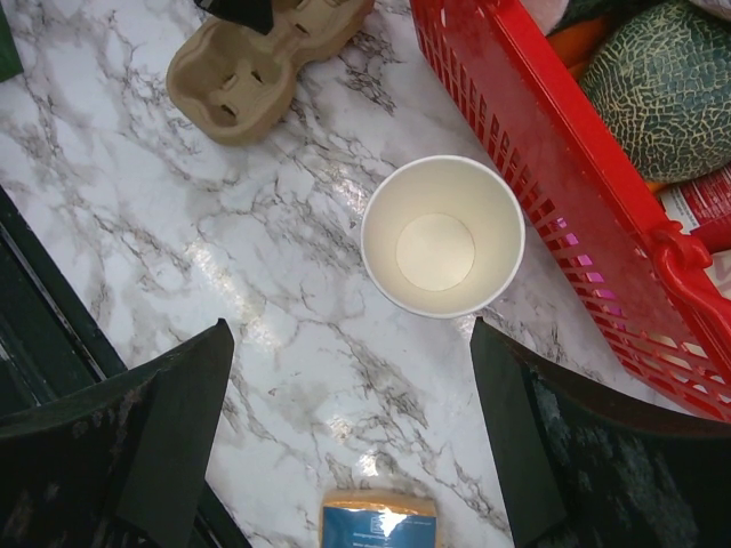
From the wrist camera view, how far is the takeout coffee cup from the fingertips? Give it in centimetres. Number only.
21.1
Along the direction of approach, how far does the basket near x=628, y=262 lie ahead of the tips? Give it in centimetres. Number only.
8.6
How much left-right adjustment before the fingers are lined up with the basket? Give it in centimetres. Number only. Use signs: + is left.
-15.4
